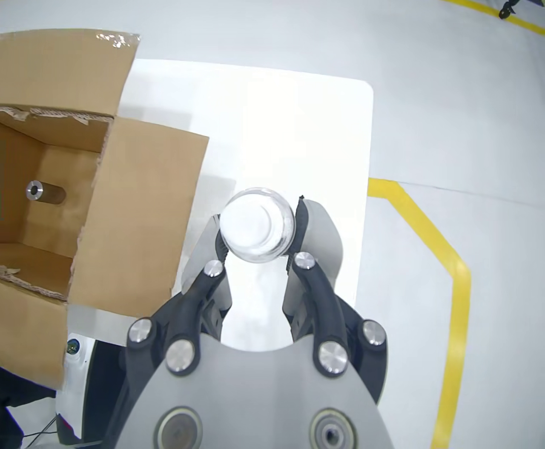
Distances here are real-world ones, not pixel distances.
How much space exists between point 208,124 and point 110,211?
26.1cm

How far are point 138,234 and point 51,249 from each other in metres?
0.314

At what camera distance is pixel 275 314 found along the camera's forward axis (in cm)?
36.3

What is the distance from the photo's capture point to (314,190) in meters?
0.386

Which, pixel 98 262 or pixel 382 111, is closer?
pixel 98 262

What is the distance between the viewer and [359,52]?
109.9cm

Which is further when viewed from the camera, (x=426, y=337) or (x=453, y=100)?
(x=453, y=100)

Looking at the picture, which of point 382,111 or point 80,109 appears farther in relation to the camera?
point 382,111

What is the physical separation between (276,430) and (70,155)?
0.565m

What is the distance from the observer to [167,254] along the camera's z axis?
9.03 inches

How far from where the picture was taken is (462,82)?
102.9cm

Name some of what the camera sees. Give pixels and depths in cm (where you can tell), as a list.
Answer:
- box (140,200): 23.5 cm
- bottle (255,221)

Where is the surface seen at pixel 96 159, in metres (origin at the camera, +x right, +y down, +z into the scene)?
(-0.339, -0.107, 0.397)

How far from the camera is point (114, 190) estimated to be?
0.237 meters

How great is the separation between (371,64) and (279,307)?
4.447 feet

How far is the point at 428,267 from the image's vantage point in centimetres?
87.6

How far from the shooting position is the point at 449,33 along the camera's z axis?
109.3cm

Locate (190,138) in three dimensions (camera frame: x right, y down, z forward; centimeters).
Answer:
(-9.1, -9.0, 24.5)
